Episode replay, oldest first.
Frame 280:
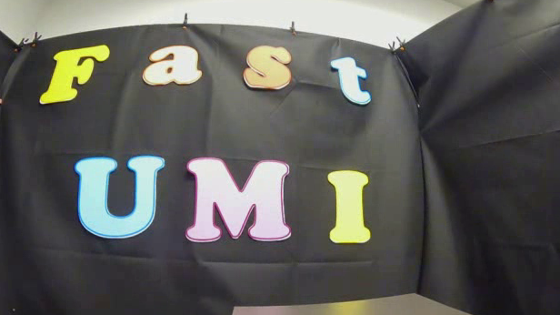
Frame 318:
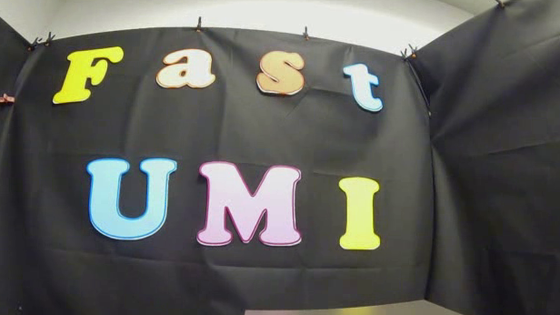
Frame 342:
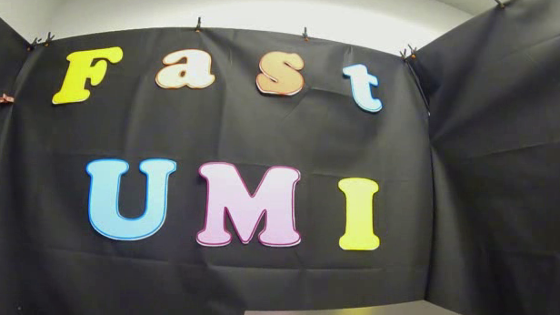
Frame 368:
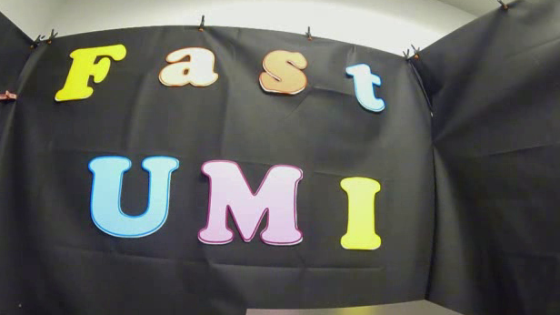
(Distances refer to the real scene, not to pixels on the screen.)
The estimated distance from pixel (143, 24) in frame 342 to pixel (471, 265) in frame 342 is 188 centimetres.
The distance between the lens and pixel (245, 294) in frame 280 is 88 centimetres.
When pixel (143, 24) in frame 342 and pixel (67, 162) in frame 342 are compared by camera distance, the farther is pixel (143, 24) in frame 342.
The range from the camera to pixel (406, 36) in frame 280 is 146 centimetres.
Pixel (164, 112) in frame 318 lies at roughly 106 centimetres from the camera.
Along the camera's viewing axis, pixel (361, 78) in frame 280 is 130 centimetres out.
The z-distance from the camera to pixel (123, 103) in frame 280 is 102 centimetres.
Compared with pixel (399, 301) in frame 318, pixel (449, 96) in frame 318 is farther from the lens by 17 centimetres.
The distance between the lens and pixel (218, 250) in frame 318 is 92 centimetres.
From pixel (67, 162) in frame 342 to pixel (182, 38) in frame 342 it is 79 centimetres.
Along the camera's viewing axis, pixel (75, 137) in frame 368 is 95 centimetres out.
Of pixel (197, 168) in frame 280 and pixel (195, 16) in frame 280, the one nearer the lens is pixel (197, 168) in frame 280.
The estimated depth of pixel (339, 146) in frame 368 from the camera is 116 centimetres.
